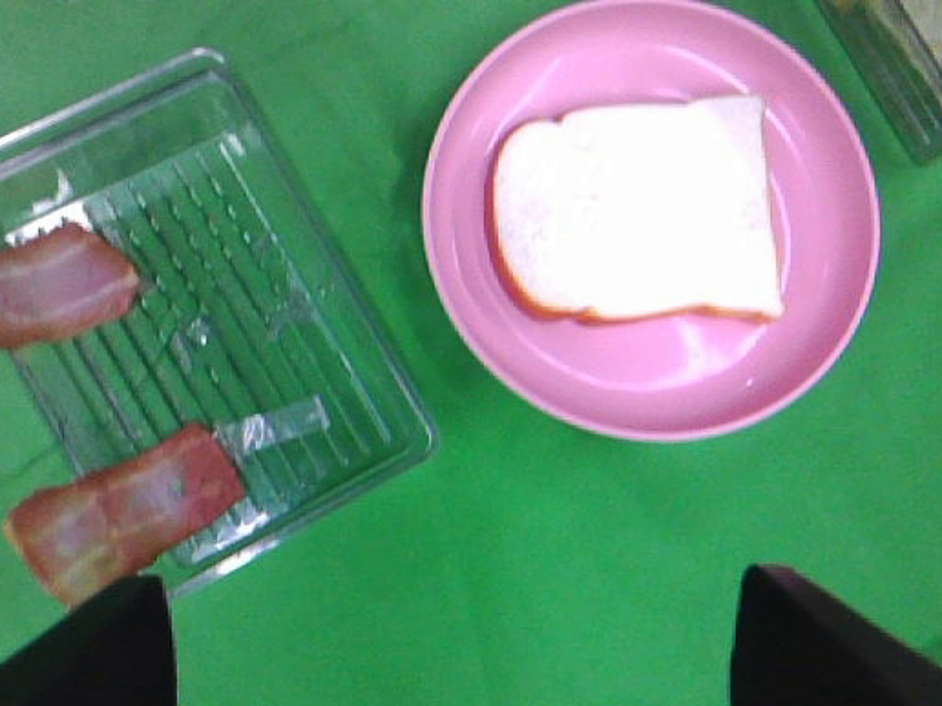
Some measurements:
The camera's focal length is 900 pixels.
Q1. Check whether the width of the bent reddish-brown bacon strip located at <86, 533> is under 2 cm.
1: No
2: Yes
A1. 1: No

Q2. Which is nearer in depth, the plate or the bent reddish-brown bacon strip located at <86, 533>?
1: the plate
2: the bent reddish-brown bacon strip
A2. 2: the bent reddish-brown bacon strip

